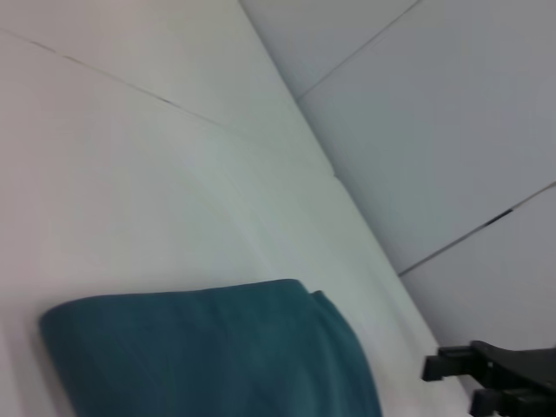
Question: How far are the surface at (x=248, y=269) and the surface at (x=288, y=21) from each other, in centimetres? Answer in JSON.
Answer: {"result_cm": 72.9}

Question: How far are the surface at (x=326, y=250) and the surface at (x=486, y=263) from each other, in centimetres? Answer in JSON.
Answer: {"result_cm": 33.1}

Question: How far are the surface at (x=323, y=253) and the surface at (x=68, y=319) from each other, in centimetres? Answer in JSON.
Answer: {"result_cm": 43.1}

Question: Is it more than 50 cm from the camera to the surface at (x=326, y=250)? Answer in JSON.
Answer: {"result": true}

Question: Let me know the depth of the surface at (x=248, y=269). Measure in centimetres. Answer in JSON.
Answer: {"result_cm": 46.0}

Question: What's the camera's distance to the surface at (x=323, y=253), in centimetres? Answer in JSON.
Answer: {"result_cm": 64.3}

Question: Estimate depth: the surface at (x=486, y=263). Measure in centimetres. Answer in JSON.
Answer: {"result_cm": 84.1}

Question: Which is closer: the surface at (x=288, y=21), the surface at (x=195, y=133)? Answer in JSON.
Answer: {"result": "surface at (x=195, y=133)"}

